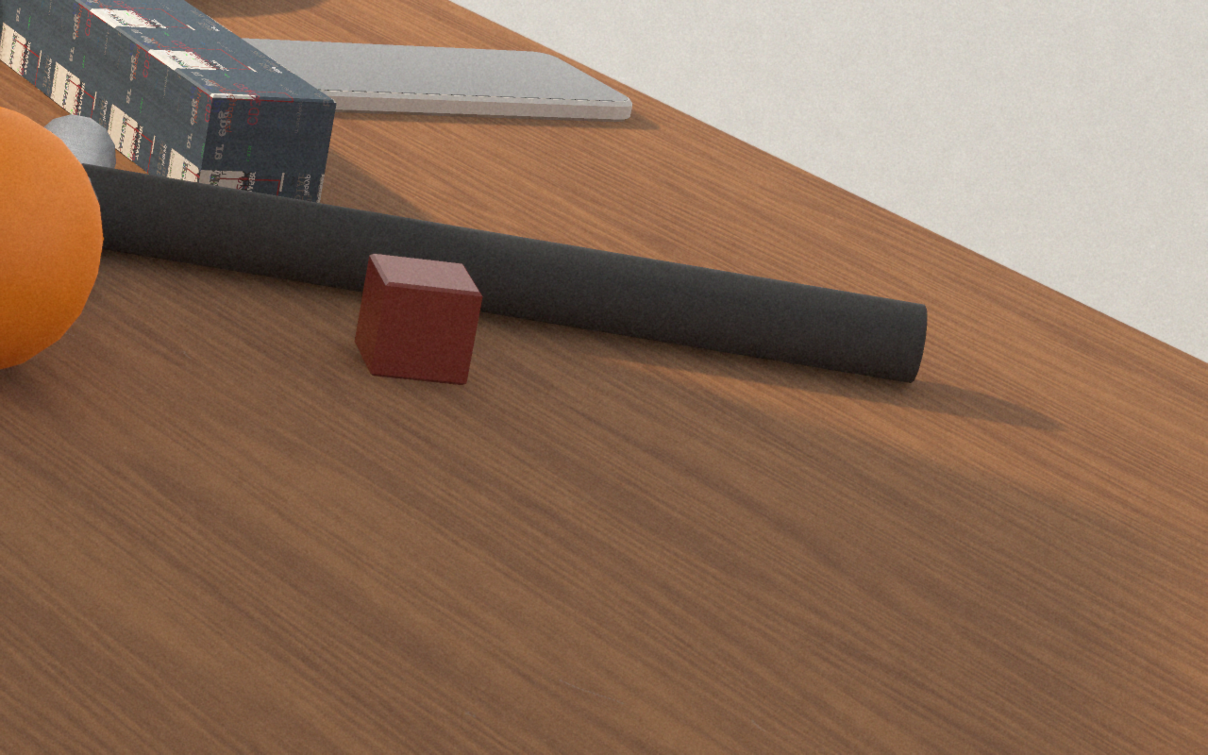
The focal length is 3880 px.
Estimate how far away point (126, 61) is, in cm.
129.7
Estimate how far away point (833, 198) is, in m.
1.43
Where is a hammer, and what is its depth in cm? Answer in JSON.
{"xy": [499, 270], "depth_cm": 118.9}
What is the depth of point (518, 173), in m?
1.38
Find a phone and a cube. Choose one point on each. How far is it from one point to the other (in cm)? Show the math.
Phone: pixel (447, 81), depth ≈ 145.3 cm
Cube: pixel (417, 319), depth ≈ 112.0 cm
Difference across the image ≈ 9.4 cm
Depth difference = 145.3 − 112.0 = 33.3 cm
Total distance = √(difference across the image² + depth difference²) = √(9.4² + 33.3²) = 34.6 cm
